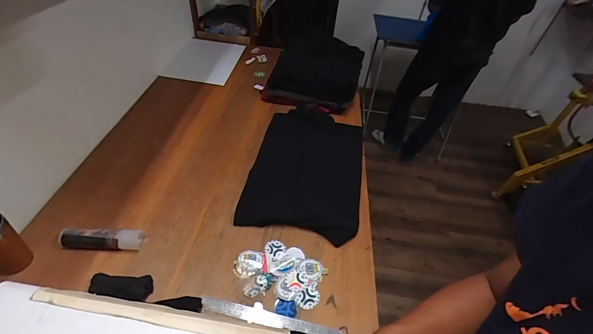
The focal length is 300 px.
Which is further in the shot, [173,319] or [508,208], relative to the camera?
[508,208]

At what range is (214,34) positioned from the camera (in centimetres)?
158.9

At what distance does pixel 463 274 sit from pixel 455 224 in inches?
13.84

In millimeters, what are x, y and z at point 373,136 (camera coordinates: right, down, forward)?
(613, -245, 2413)

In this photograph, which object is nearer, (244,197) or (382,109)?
(244,197)

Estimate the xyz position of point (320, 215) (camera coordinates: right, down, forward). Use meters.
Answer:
(0.087, 0.173, 1.100)

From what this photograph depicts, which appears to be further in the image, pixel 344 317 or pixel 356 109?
pixel 356 109

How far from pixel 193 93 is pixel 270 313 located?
2.932 feet

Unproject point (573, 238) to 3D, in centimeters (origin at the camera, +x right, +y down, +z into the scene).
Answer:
(23.0, 6.0, 25.3)

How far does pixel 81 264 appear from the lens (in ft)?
2.384

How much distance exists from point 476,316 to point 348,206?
82.0cm

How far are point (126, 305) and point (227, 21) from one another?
1484mm

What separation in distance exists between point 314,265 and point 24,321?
55.7 cm

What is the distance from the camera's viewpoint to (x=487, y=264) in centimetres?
172.5

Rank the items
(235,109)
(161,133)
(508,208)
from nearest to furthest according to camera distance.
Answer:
(161,133) < (235,109) < (508,208)

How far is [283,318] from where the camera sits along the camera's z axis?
0.679m

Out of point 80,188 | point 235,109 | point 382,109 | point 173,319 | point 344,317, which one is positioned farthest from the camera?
point 382,109

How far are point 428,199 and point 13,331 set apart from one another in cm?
209.8

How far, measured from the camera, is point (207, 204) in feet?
2.917

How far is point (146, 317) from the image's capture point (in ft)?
1.645

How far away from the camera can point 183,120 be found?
1.122 meters

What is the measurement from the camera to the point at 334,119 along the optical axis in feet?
3.968

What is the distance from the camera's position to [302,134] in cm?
118.3
